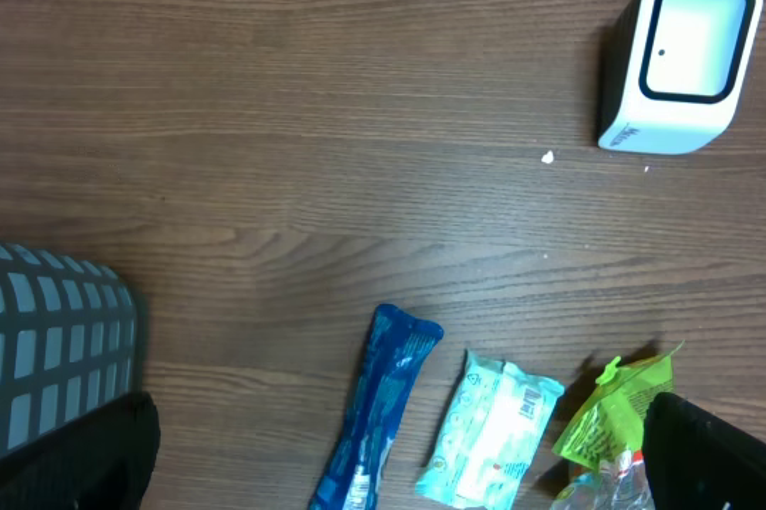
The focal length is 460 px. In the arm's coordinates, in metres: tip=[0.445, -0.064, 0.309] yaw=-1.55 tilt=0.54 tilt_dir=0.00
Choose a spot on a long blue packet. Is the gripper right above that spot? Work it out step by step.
Long blue packet: at (407, 337)
Going straight down, the gripper lands at: (388, 326)
Gap right in the image ≈ 0.015 m
Gap up in the image ≈ -0.008 m
Image right, in the arm's axes = (cos(yaw), sin(yaw)) = (cos(-1.55), sin(-1.55)) = (0.021, -1.000)
Image up, in the arm's axes = (-sin(yaw), cos(yaw)) = (1.000, 0.021)
Move = gap right * image right + gap up * image up = 0.015 * (0.021, -1.000) + (-0.008) * (1.000, 0.021) = (-0.008, -0.015) m
Target = tip + move = (0.445, -0.064) + (-0.008, -0.015) = (0.437, -0.079) m
Distance to move = sqrt((-0.008)^2 + (-0.015)^2) = 0.017 m
Lined up (within 0.02 m)? 0.017 < 0.02, so yes
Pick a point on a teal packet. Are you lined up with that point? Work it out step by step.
Teal packet: at (503, 401)
Going straight down, the gripper lands at: (388, 326)
Gap right in the image ≈ 0.094 m
Gap up in the image ≈ -0.059 m
Image right, in the arm's axes = (cos(yaw), sin(yaw)) = (cos(-1.55), sin(-1.55)) = (0.021, -1.000)
Image up, in the arm's axes = (-sin(yaw), cos(yaw)) = (1.000, 0.021)
Move = gap right * image right + gap up * image up = 0.094 * (0.021, -1.000) + (-0.059) * (1.000, 0.021) = (-0.057, -0.095) m
Target = tip + move = (0.445, -0.064) + (-0.057, -0.095) = (0.388, -0.159) m
Distance to move = sqrt((-0.057)^2 + (-0.095)^2) = 0.111 m
Lined up (within 0.02 m)? 0.111 >= 0.02, so no
